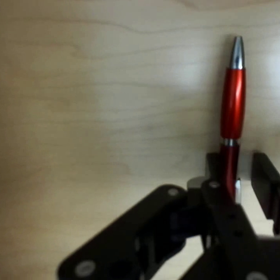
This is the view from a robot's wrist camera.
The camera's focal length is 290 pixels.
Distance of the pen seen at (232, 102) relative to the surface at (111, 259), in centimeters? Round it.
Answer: approx 10 cm
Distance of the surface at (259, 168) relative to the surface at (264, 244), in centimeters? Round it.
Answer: approx 7 cm
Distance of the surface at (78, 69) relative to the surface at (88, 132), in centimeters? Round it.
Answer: approx 4 cm
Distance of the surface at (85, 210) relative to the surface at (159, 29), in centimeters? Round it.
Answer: approx 13 cm
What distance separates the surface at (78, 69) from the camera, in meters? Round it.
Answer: 0.17 m from the camera.
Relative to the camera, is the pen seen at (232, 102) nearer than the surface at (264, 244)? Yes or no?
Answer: No.
